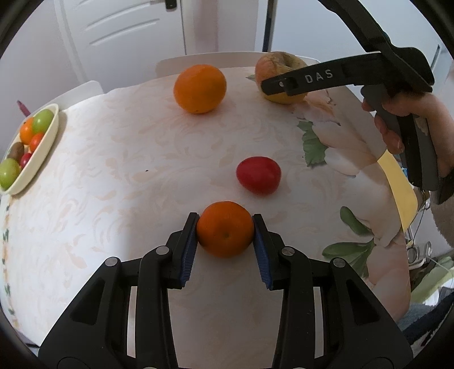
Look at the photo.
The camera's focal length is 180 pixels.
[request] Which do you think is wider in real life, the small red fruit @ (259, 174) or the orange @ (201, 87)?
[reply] orange
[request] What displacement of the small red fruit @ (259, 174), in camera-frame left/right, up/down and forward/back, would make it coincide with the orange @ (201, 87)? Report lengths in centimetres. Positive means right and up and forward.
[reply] (-4.9, 8.6, 3.4)
